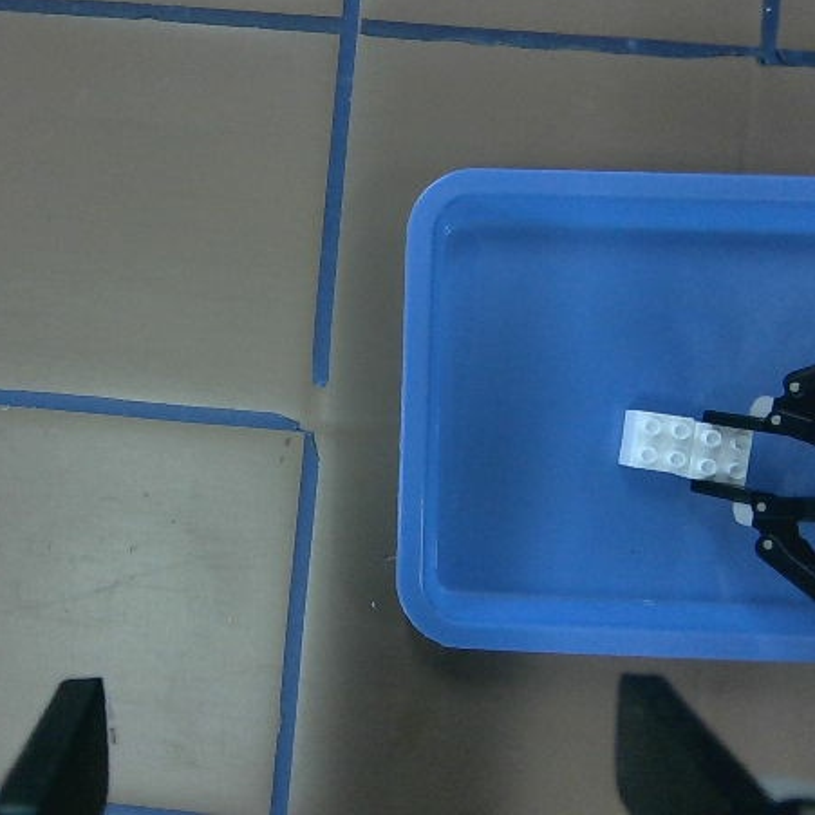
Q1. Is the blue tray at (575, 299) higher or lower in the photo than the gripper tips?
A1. Higher.

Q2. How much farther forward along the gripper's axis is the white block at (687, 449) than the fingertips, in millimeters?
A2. About 310 millimeters.

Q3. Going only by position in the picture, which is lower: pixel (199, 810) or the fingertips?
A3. Pixel (199, 810).

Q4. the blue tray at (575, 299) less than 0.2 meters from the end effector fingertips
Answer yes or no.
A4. No.

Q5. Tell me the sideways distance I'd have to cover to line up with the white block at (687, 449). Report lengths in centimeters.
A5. Right by 20.1 centimeters.

